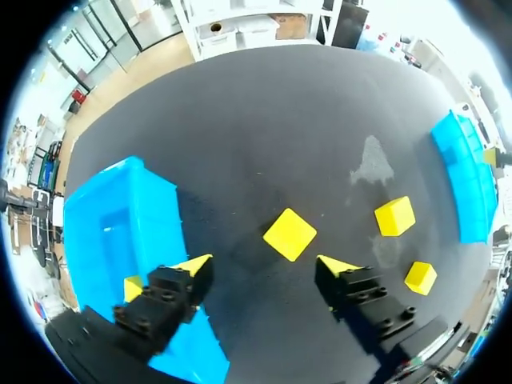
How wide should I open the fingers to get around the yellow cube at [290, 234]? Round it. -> around 3 centimetres
